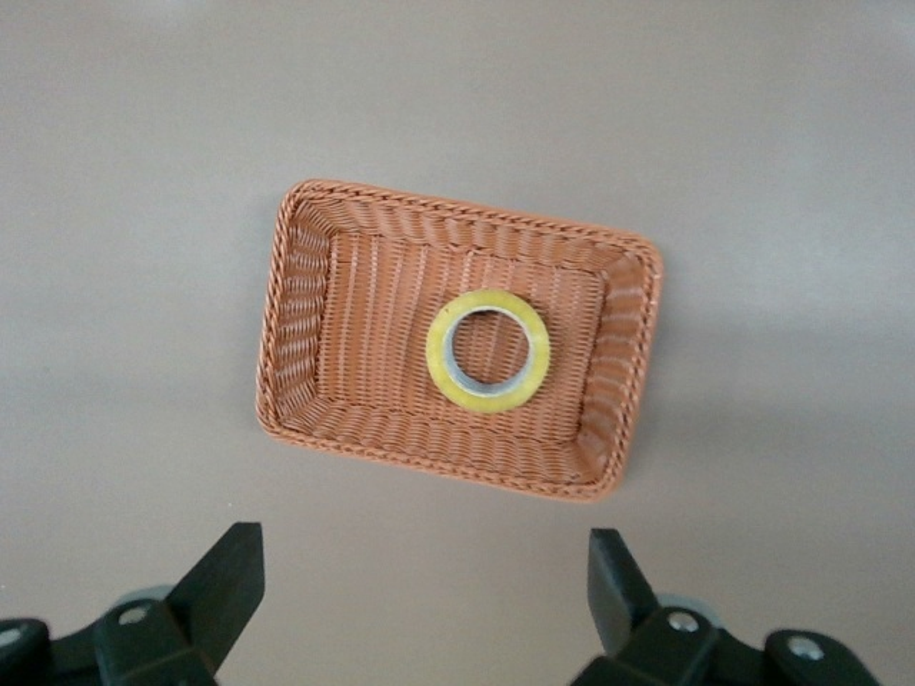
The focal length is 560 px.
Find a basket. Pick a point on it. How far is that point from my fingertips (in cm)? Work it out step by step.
Where the fingertips would meet: pixel (427, 558), depth ≈ 16.4 cm
Basket: pixel (300, 322), depth ≈ 53.9 cm
Forward = object depth - fingertip depth = 53.9 - 16.4 = 37.5 cm
Right of the fingertips ≈ -14.6 cm
Down from the fingertips ≈ -8.8 cm
Distance = sqrt(forward^2 + right^2 + down^2) = sqrt(37.5^2 + (-14.6)^2 + (-8.8)^2) = 41.2 cm
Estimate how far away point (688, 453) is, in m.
0.551
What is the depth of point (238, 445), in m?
0.587
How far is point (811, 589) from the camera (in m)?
0.556
